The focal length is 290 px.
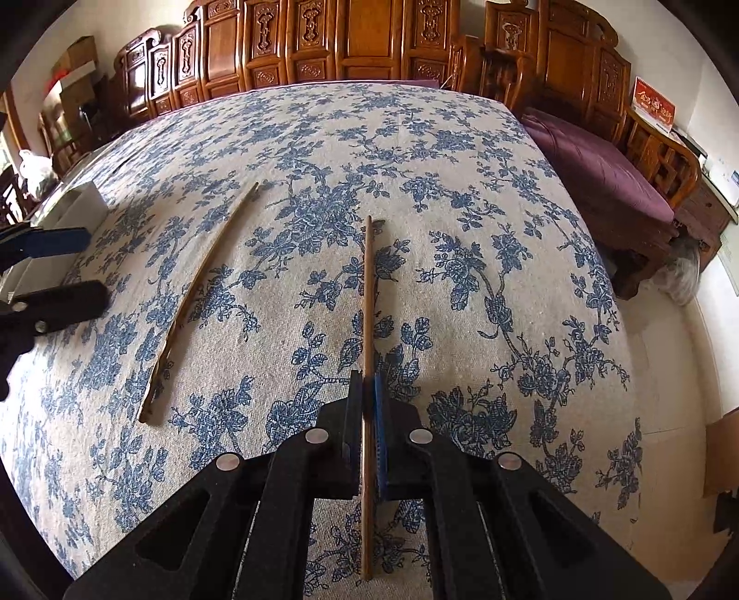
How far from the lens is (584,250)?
18.1cm

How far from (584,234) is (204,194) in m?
0.354

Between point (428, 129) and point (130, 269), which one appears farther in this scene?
point (428, 129)

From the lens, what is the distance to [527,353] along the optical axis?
13.6 centimetres

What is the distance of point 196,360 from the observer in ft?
0.447

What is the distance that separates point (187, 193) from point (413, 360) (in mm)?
270

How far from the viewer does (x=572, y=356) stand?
134 mm

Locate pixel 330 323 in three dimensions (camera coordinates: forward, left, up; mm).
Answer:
(148, 19, -6)

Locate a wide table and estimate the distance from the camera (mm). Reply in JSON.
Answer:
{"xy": [462, 194], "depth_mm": 211}

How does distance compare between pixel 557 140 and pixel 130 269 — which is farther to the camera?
pixel 557 140

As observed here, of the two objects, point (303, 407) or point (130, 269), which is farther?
point (130, 269)

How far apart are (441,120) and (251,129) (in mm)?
260

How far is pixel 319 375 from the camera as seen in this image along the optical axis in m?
0.133

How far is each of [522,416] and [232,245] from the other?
20.8cm

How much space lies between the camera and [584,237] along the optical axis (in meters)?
0.190

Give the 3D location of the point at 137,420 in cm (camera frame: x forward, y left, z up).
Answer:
(11.5, 13.2, -6.3)

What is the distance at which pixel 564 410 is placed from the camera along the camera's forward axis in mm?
118

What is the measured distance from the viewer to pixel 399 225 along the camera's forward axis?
18.9 centimetres
